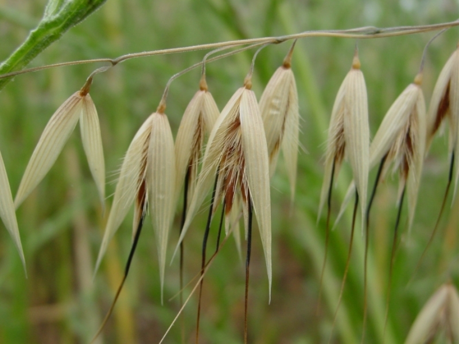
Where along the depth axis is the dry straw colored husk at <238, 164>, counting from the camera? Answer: 0.070 m
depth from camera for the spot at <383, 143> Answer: 0.078 m
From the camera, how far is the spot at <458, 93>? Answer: 0.075 m
